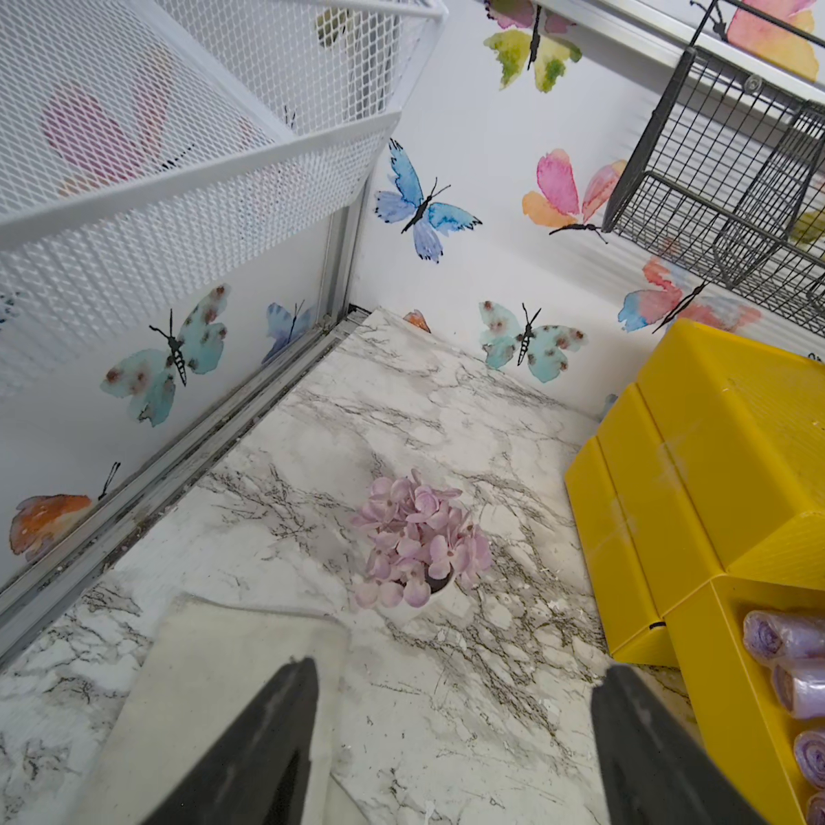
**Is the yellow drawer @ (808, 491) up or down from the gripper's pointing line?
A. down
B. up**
A

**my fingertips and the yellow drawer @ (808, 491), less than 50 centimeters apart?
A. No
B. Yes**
B

